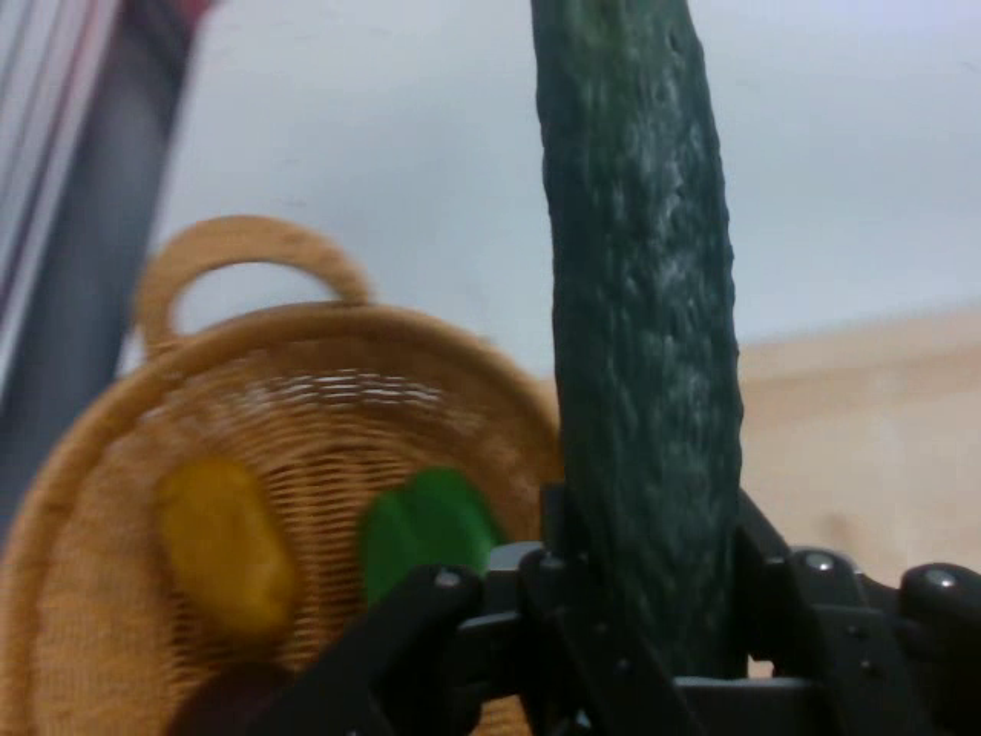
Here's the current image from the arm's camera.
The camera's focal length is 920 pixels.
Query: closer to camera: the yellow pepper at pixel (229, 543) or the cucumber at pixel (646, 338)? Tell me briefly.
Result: Closer: the cucumber
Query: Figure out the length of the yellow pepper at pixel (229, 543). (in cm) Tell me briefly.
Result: Around 8.6 cm, longest side.
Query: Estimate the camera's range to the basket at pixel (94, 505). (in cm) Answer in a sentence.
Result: It's roughly 42.5 cm from the lens.
